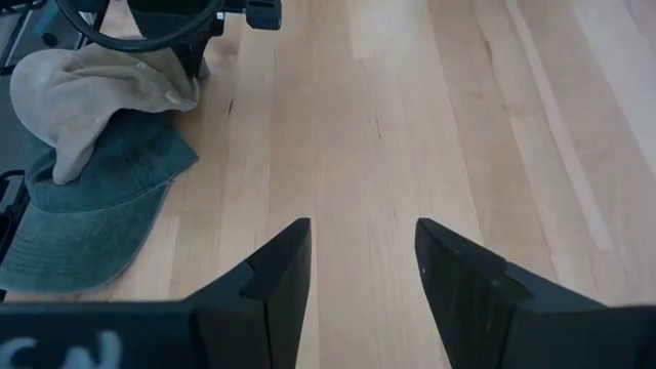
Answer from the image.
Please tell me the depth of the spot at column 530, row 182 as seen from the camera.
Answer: The depth is 28.5 cm.
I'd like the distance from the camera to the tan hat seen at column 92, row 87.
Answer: The tan hat seen at column 92, row 87 sits about 30.2 cm away.
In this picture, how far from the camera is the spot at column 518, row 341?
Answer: I'd say 4.7 cm.
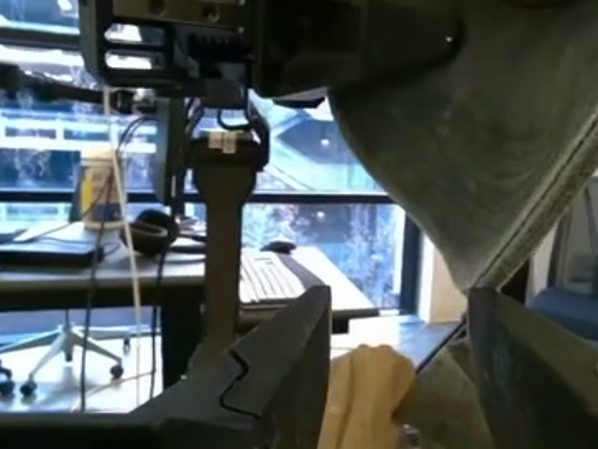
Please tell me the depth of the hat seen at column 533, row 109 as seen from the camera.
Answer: The depth is 14.3 cm.
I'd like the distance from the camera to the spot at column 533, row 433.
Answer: The spot at column 533, row 433 sits about 7.5 cm away.
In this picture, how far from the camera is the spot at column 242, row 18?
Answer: I'd say 20.5 cm.
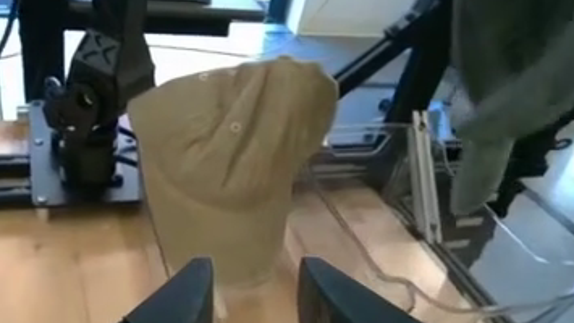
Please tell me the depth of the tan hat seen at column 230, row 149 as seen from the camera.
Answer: The depth is 44.1 cm.
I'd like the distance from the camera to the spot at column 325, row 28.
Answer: The spot at column 325, row 28 sits about 339.6 cm away.
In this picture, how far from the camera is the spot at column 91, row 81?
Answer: I'd say 46.2 cm.
